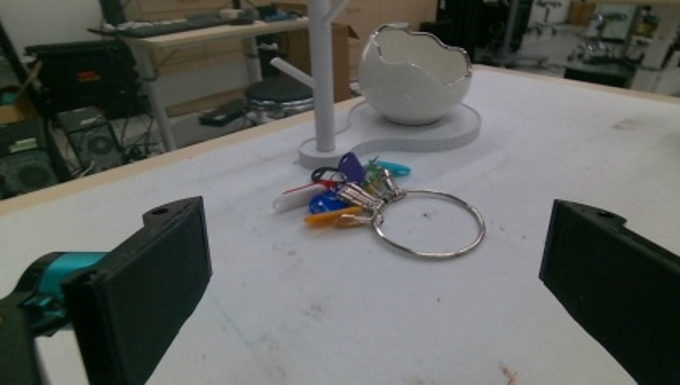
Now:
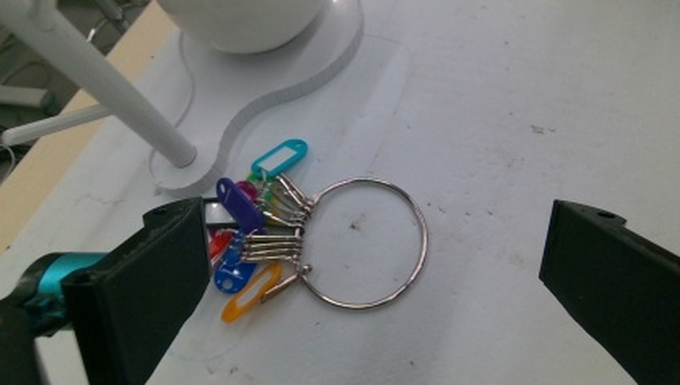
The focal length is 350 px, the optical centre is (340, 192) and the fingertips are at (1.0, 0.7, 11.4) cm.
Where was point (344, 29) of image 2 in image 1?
[463, 128]
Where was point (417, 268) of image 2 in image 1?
[466, 248]
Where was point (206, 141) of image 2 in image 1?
[344, 145]
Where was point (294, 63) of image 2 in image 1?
[421, 133]
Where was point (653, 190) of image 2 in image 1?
out of view
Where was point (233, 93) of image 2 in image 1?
[373, 133]
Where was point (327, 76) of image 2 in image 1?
[441, 146]
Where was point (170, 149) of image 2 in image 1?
[324, 138]
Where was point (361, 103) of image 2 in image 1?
[460, 165]
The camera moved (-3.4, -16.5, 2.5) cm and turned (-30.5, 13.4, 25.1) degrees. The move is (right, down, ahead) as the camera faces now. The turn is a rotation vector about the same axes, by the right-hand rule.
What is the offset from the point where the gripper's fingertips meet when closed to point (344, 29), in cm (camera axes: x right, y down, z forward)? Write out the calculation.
Match in image 1: (463, 128)
Lens distortion: small
Without the rotation = (463, 128) rotated by (30.5, -13.4, -25.1) degrees = (305, -142)
Disparity in y = -142 − 29 = -171 px
Pixels from centre = -142 − 192 = -334 px
Depth = (focal length × move down − pixels from centre × move ahead) ÷ disparity = (350 × (-16.5) − (-334) × 2.5) ÷ (-171) = (-5775 − (-835)) ÷ (-171) = -4940 ÷ (-171) = 28.9 cm
Right of the camera = (x − centre x) × depth ÷ focal length = (344 − 340) × 28.9 ÷ 350 = 0.3 cm
Down from the camera = (y − centre y) × depth ÷ focal length = (29 − 192) × 28.9 ÷ 350 = -13.5 cm
Offset = (right, down, depth) − fingertips = (0.3, -13.5, 28.9) − (1.0, 0.7, 11.4) = (-0.7, -14.2, 17.5) cm
Between the fingers? no
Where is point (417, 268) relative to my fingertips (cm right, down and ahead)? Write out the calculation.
Match in image 1: (466, 248)
Lens distortion: small
Without the rotation = (466, 248) rotated by (30.5, -13.4, -25.1) degrees = (357, 17)
Disparity in y = 17 − 268 = -251 px
Pixels from centre = 17 − 192 = -175 px
Depth = (focal length × move down − pixels from centre × move ahead) ÷ disparity = (350 × (-16.5) − (-175) × 2.5) ÷ (-251) = (-5775 − (-437.5)) ÷ (-251) = -5337.5 ÷ (-251) = 21.3 cm
Right of the camera = (x − centre x) × depth ÷ focal length = (417 − 340) × 21.3 ÷ 350 = 4.7 cm
Down from the camera = (y − centre y) × depth ÷ focal length = (268 − 192) × 21.3 ÷ 350 = 4.6 cm
Offset = (right, down, depth) − fingertips = (4.7, 4.6, 21.3) − (1.0, 0.7, 11.4) = (3.7, 3.9, 9.9) cm
Between the fingers? no
